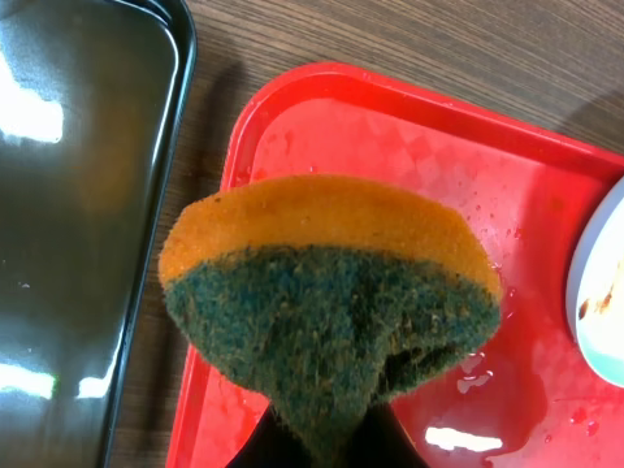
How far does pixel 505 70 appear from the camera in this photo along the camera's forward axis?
0.228 metres

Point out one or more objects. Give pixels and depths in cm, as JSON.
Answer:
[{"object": "red tray", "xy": [527, 222], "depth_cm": 24.9}, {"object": "black tray", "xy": [33, 195], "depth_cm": 18.9}]

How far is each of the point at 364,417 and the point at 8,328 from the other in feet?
0.654

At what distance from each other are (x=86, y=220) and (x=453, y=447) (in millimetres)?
260

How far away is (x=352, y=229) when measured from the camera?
0.217 feet

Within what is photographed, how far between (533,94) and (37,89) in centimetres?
24.8

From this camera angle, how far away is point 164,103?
0.192 meters

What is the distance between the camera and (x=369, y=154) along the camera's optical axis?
8.60 inches

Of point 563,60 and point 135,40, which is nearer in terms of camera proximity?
point 135,40

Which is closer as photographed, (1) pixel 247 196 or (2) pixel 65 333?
(1) pixel 247 196

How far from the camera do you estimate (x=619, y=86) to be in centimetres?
24.6

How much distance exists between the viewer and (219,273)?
0.066 meters

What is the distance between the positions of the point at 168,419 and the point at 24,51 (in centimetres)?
18.7

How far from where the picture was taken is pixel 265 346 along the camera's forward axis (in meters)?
0.068

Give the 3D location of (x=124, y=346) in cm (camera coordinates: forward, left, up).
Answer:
(21.1, 9.2, -5.5)

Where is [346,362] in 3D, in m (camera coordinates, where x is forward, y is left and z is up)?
(0.067, -0.006, -0.020)

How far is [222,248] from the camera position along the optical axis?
0.219ft

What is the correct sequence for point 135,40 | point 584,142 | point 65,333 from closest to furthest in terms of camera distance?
point 135,40, point 65,333, point 584,142
